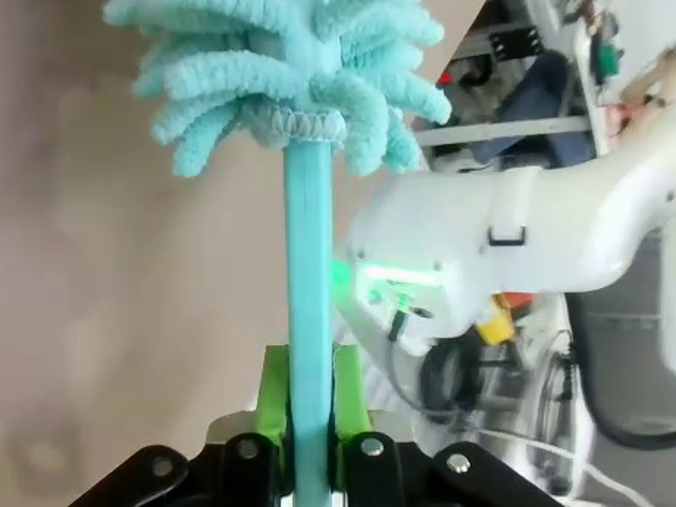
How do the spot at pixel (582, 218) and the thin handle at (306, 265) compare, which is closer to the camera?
The thin handle at (306, 265)
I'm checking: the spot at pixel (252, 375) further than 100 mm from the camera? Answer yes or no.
Yes
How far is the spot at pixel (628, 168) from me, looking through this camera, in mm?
~363 mm
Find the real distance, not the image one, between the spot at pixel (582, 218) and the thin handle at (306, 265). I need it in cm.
~33 cm
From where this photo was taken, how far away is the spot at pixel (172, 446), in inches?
~7 in
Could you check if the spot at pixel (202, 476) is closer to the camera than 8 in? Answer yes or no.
Yes
